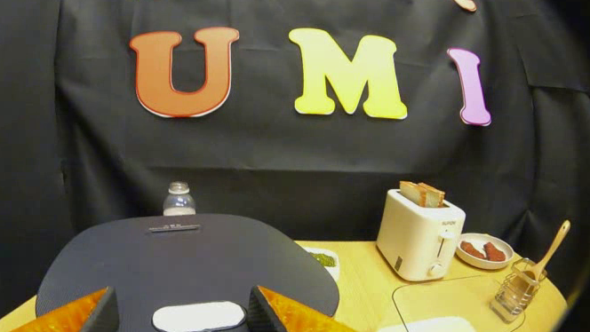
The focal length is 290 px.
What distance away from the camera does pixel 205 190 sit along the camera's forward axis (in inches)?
28.23

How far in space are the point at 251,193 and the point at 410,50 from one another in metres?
0.68

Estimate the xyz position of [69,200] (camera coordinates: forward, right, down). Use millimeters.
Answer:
(653, -669, 116)

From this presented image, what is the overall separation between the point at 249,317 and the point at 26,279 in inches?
33.13

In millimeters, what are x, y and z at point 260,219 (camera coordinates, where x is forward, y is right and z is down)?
(752, -88, 164)

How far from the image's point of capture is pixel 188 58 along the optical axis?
68.2 cm

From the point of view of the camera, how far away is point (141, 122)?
26.40 inches

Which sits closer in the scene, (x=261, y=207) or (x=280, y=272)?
(x=280, y=272)

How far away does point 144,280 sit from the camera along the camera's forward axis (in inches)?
6.37

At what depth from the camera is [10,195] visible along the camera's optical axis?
0.46 metres

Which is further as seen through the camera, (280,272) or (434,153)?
(434,153)

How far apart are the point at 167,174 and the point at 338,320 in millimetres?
579

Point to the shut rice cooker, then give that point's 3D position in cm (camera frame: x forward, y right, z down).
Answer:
(187, 277), at (17.7, -7.1, 9.1)

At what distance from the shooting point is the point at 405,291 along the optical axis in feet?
1.56

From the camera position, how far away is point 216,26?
68.7 centimetres

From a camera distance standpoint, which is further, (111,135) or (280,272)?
(111,135)

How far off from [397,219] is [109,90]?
81.9cm

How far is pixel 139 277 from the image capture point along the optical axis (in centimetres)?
16.4
